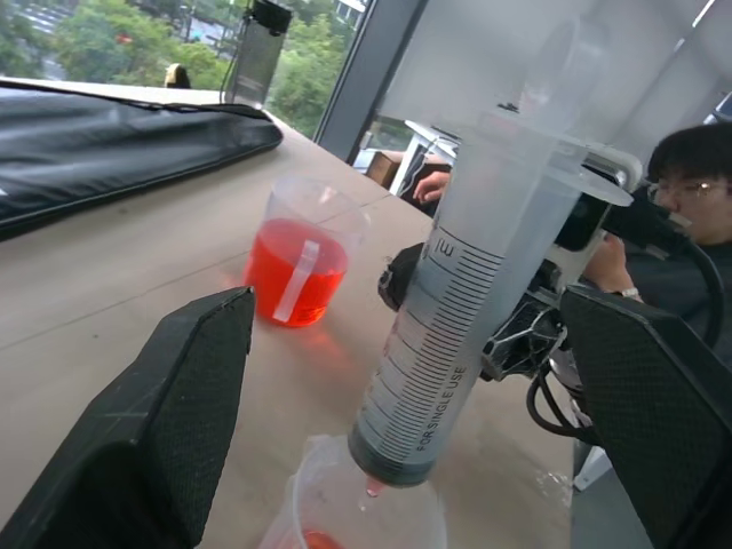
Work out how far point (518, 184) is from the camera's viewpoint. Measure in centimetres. Close to 15.0cm.
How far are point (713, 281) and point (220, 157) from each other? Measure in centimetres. About 49.4cm apart.
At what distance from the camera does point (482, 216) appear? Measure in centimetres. 15.8cm.
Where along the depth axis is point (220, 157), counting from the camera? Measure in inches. About 21.3in from the camera.
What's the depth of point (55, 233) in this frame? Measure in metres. I'd say 0.349m.
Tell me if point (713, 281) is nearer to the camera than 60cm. yes
